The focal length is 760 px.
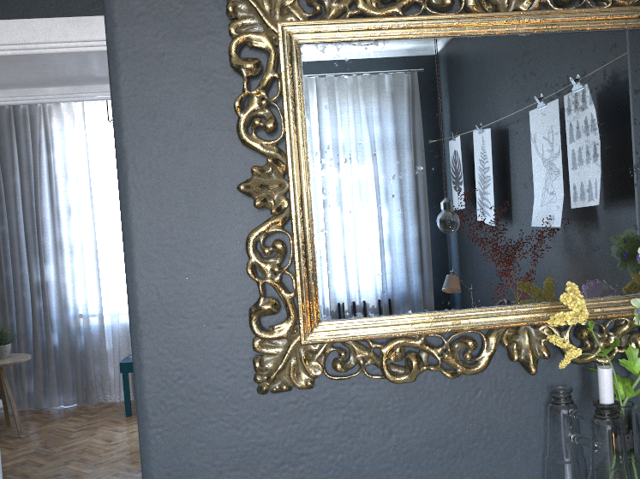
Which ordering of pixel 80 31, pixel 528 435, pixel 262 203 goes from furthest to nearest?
pixel 80 31
pixel 528 435
pixel 262 203

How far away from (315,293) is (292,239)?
110mm

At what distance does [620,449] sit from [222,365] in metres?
0.73

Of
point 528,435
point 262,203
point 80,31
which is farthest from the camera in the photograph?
point 80,31

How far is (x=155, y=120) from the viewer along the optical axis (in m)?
1.43

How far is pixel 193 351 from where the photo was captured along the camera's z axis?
144cm

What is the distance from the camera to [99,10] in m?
2.53

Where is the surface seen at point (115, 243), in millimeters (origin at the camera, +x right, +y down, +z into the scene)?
(-1869, 35, 7058)

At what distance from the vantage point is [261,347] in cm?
142

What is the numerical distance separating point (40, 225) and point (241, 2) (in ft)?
20.0

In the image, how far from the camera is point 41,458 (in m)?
5.49

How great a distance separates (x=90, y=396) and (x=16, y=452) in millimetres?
1387

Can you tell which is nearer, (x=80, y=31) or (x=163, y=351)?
(x=163, y=351)

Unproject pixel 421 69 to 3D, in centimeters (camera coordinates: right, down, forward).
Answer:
(19, -32, 143)

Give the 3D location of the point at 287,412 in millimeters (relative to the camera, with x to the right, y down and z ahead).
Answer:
(-62, 331, 1454)

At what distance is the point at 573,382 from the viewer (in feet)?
4.86

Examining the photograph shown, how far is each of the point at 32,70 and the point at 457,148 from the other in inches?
85.6

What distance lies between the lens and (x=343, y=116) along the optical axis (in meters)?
1.42

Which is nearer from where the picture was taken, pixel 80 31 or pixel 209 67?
pixel 209 67

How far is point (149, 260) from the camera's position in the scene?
4.70 feet

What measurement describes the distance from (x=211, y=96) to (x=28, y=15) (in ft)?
4.57

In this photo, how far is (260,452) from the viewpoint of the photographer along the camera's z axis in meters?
1.45

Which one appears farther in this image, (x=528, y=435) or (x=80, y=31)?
(x=80, y=31)
